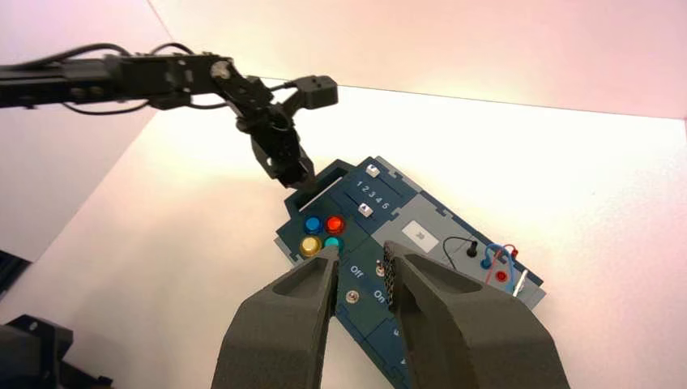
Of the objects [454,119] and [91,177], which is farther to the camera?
[91,177]

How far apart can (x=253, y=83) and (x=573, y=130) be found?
1.868ft

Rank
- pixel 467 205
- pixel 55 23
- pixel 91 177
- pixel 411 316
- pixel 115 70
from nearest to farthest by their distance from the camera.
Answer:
pixel 411 316, pixel 115 70, pixel 467 205, pixel 55 23, pixel 91 177

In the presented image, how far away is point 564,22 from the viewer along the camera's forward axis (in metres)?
0.526

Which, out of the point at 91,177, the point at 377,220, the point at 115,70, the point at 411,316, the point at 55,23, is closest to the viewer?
the point at 411,316

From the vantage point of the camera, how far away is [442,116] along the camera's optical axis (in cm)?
70.3

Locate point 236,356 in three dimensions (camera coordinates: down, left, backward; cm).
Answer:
(3.3, 2.1, -6.9)

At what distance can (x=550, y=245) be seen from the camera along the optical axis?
52.2 centimetres

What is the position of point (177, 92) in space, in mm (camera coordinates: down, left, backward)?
(-105, 174, -362)

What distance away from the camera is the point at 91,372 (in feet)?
1.830

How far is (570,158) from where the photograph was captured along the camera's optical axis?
0.594 meters

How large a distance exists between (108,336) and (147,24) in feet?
2.289

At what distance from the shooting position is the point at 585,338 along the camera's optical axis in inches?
17.67

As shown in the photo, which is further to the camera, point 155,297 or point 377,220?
point 155,297

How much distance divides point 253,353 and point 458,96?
29.00 inches

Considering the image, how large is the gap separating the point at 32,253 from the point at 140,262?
9.89 inches

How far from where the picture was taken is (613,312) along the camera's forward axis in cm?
45.9

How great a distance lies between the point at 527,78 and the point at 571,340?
444 millimetres

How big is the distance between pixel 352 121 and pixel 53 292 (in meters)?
0.680

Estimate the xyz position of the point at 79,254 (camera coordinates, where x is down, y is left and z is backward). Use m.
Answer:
(0.127, 0.535, -0.695)

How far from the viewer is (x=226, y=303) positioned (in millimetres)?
575

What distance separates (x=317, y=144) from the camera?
729mm

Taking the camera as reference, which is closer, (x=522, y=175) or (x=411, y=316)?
(x=411, y=316)
